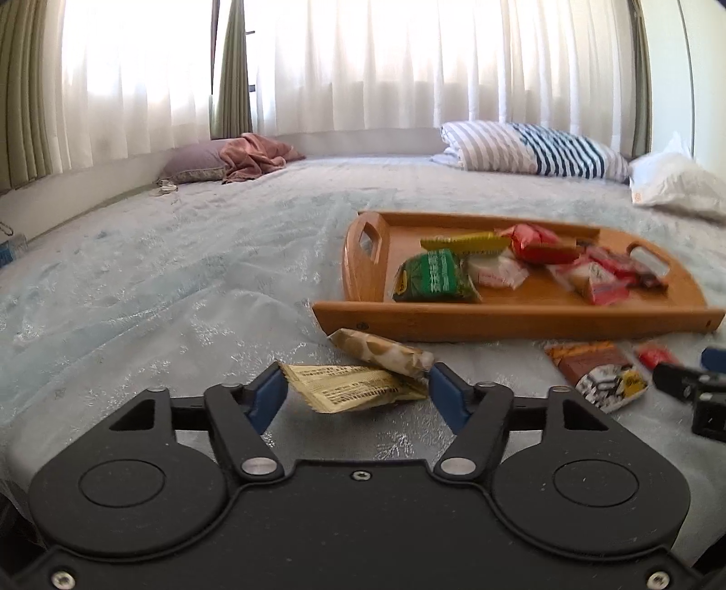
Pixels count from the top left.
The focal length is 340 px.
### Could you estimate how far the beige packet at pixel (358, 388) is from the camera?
Looking through the camera, the beige packet at pixel (358, 388) is about 0.15 m away.

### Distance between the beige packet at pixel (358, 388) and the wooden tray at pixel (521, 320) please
A straight line from the beige packet at pixel (358, 388) to the wooden tray at pixel (521, 320) would be 0.12 m long.

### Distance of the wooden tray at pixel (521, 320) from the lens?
The depth of the wooden tray at pixel (521, 320) is 0.20 m.

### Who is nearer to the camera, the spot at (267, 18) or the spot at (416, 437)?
For the spot at (267, 18) versus the spot at (416, 437), closer to the camera is the spot at (416, 437).

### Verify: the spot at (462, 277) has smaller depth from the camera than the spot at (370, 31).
yep

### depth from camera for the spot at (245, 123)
From where the picture was taken, the spot at (245, 123) is about 1.55 m away.

